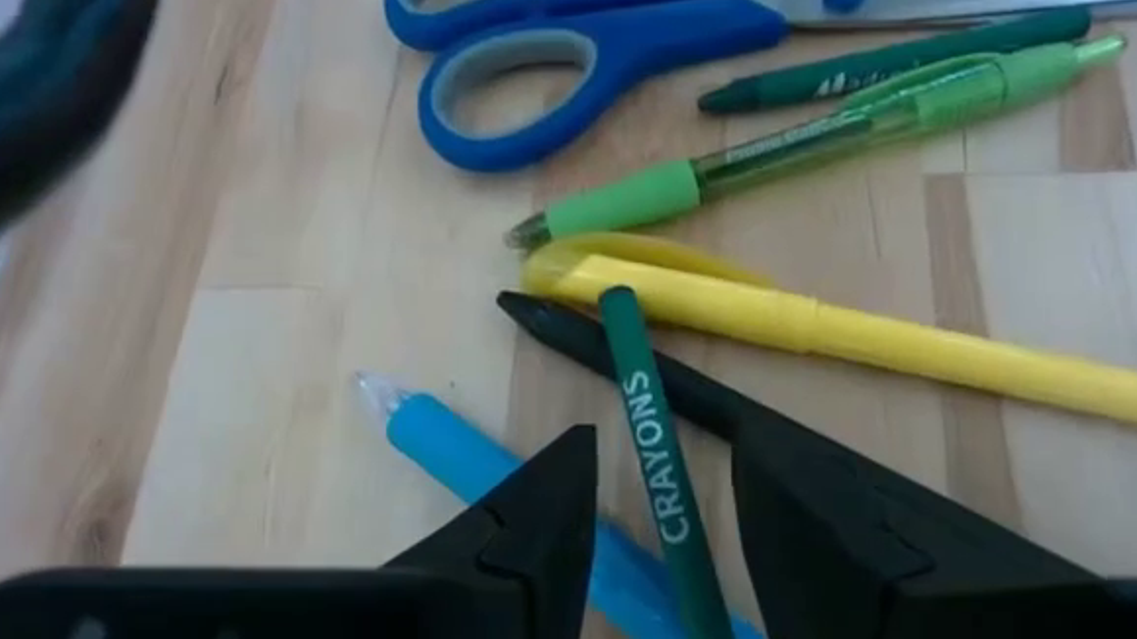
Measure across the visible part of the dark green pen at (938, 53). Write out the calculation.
Physical span ≈ 8.9 cm
Opposite edges: (698, 106), (1089, 21)
Span in pixels = √((1089 - 698)² + (106 - 21)²) = 400 px
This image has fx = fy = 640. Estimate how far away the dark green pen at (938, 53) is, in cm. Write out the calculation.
Depth = focal length × physical span / span in pixels = 640 × 8.9 / 400 = 14.2 cm
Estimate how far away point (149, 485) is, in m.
0.147
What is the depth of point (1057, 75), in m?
0.138
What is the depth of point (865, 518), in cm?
7.1
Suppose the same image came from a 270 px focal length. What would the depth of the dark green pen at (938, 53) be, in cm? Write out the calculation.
Depth = focal length × physical span / span in pixels = 270 × 8.9 / 400 = 6.0 cm
